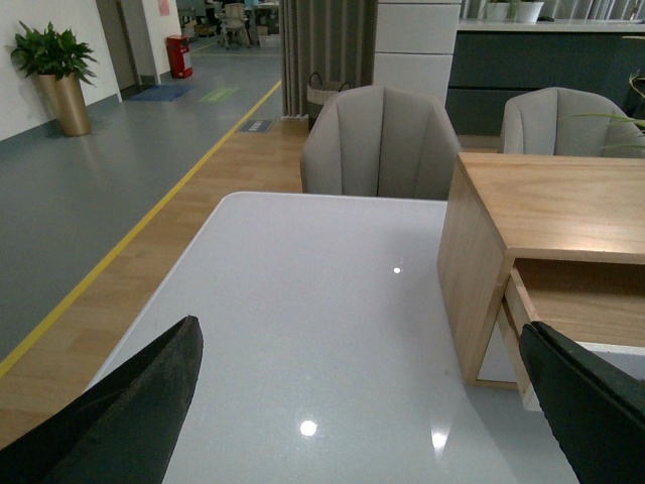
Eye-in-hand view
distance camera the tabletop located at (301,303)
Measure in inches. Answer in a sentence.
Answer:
In this image, the depth of the tabletop located at (301,303) is roughly 25.7 inches.
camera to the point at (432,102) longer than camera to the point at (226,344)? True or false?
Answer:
true
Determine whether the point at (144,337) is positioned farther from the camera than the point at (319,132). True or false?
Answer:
false
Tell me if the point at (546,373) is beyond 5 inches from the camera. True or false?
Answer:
false
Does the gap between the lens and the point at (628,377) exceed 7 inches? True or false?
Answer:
false
